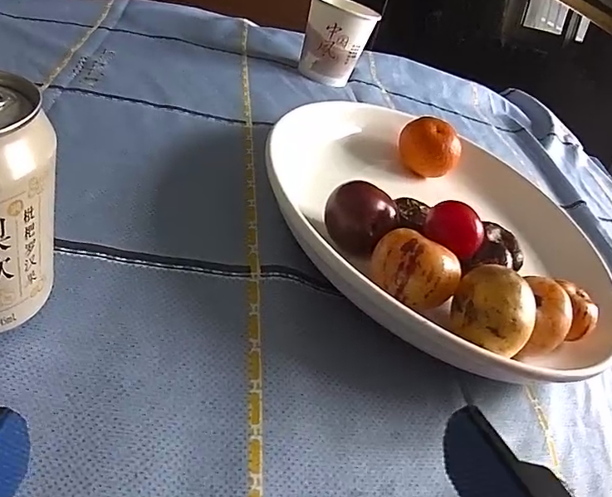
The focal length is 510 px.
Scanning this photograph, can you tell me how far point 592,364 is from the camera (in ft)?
0.801

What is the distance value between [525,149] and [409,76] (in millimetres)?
167

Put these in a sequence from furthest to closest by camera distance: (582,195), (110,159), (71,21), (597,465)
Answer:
(582,195)
(71,21)
(110,159)
(597,465)

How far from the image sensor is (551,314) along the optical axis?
246 millimetres

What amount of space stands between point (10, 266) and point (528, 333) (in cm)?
21.9

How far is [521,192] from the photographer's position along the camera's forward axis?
1.293 feet

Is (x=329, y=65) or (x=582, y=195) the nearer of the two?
(x=329, y=65)

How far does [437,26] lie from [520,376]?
1225mm

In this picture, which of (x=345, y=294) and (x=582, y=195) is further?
(x=582, y=195)

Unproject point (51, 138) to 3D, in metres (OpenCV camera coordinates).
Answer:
(-0.086, -0.039, 0.156)

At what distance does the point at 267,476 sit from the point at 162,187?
176 millimetres

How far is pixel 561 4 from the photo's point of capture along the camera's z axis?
48.16 inches

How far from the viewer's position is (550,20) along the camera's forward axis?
1.249 meters

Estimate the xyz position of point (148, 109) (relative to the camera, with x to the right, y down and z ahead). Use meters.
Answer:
(-0.112, -0.103, 0.350)

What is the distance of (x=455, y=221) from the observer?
0.846ft

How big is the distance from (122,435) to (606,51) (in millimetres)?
1685

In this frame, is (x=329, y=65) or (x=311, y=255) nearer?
(x=311, y=255)

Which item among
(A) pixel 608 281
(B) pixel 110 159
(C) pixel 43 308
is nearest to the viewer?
(C) pixel 43 308

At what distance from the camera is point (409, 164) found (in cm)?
37.6

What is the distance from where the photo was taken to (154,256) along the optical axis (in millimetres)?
238

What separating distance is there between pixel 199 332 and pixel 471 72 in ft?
4.323

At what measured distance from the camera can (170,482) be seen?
15.9cm

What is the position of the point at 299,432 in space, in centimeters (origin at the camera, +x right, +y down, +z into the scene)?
(-0.1, 7.2, 19.0)
